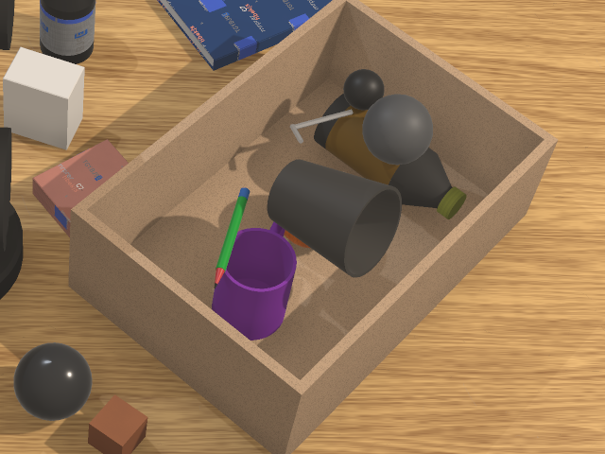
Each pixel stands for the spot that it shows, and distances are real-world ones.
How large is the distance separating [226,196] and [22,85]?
0.726ft

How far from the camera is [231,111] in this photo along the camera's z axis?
4.814 feet

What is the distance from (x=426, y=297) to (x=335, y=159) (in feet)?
0.684

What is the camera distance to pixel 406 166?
4.913ft

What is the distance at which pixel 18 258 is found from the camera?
1.411 meters

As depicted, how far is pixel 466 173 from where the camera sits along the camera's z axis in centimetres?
156.7

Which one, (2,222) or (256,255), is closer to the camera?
(2,222)

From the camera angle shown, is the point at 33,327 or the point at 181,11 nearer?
the point at 33,327

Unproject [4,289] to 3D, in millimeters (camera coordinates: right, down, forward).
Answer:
(-269, 57, 1409)

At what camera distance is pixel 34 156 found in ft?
4.978

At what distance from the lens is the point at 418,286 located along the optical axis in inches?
53.78

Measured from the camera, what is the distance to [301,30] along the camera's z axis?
1.499 meters

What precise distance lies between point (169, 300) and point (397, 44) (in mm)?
373

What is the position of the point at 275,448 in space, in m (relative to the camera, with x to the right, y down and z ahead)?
(-0.023, 0.192, 1.355)

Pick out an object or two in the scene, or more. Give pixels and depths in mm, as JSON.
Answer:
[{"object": "bottle", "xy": [409, 178], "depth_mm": 1496}, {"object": "ball", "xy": [52, 381], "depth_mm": 1306}]

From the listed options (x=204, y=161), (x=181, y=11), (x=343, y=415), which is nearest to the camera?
(x=343, y=415)

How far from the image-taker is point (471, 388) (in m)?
1.433

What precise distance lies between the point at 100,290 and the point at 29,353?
10.0 cm
